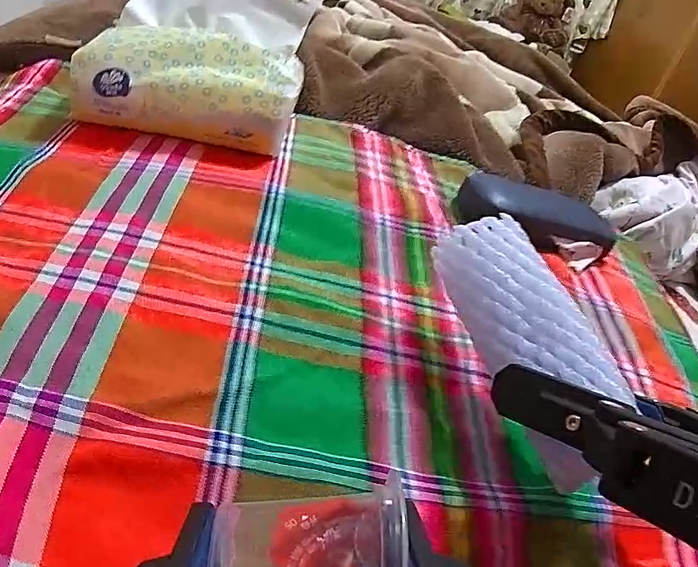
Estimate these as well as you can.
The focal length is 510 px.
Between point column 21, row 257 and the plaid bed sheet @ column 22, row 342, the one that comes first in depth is the plaid bed sheet @ column 22, row 342.
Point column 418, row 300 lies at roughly 24.5 cm from the camera.
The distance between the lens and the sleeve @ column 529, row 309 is 17.9 cm.
